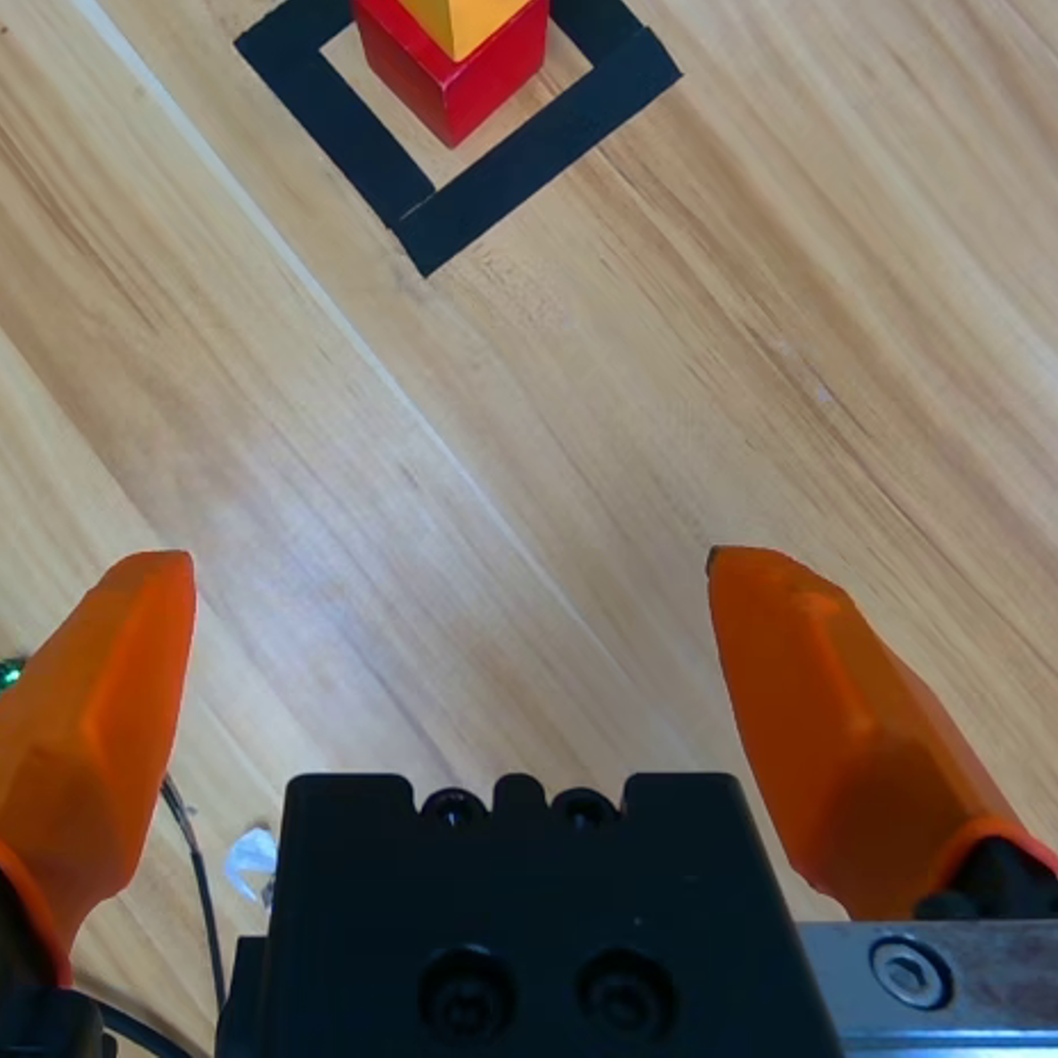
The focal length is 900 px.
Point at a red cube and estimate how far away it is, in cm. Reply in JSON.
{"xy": [450, 94], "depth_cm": 25.0}
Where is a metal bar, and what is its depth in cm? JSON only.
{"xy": [915, 988], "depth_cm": 7.3}
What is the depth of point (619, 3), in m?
0.279
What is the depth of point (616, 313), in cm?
27.8
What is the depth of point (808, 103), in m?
0.274
